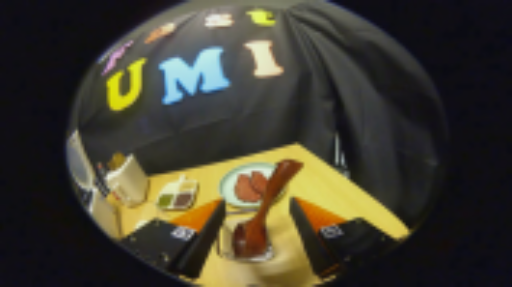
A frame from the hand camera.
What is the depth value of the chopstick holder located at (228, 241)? Approximately 18.4 centimeters.
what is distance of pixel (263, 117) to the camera Approximately 61.8 centimeters.
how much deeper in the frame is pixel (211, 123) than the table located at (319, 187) Approximately 27.8 centimeters.
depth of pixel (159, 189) Approximately 37.1 centimeters.
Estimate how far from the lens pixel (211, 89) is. Approximately 52.7 centimeters.
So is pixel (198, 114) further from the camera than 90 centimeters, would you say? Nope.
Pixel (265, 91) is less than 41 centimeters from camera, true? Nope.
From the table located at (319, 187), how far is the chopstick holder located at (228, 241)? Approximately 26.8 centimeters.
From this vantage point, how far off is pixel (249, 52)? Approximately 49.4 centimeters.
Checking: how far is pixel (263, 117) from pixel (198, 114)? Approximately 31.6 centimeters.
